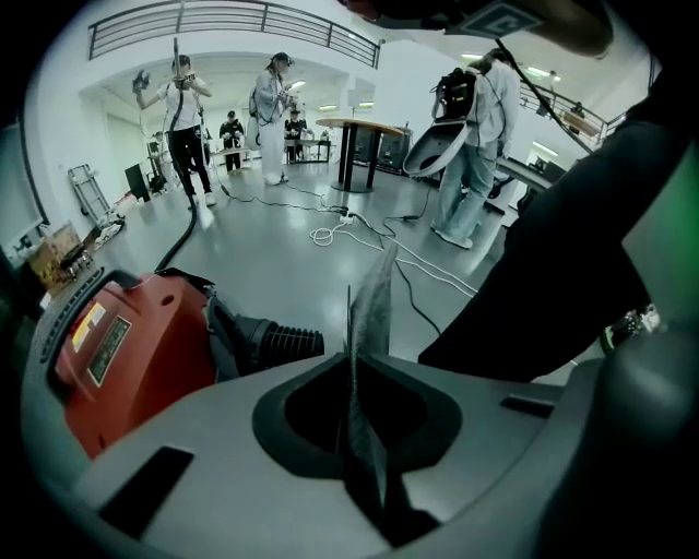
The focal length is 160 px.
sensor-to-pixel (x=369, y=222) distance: 4.2 feet
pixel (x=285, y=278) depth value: 2.4 feet
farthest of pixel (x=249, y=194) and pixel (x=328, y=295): pixel (x=249, y=194)
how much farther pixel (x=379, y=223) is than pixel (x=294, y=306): 2.2 feet
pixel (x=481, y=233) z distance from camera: 5.2 feet
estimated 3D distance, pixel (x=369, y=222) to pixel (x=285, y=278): 2.8 feet
